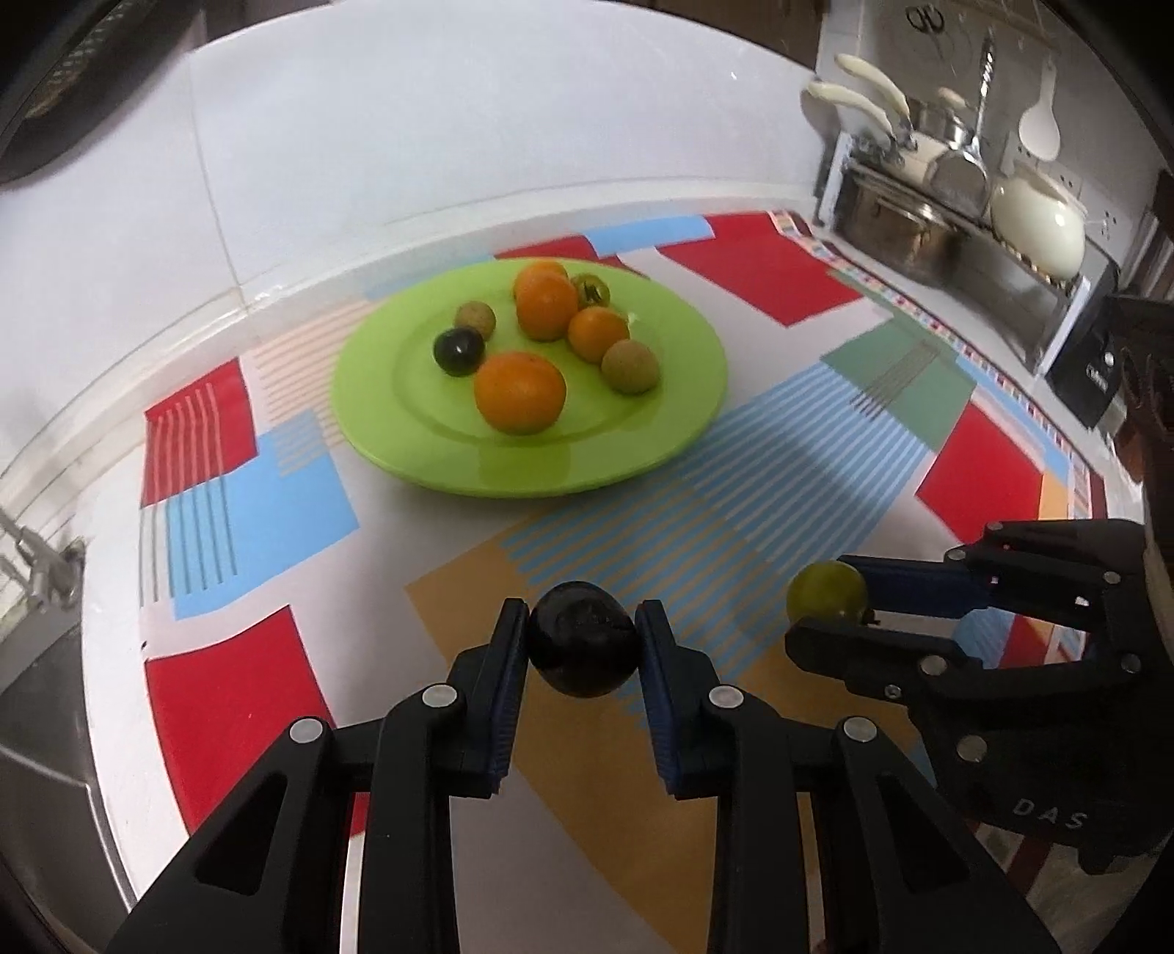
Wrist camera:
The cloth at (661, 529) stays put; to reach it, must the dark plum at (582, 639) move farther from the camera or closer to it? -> farther
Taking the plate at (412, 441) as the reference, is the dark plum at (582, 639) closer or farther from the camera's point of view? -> closer
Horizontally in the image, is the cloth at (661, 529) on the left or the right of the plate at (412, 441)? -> right
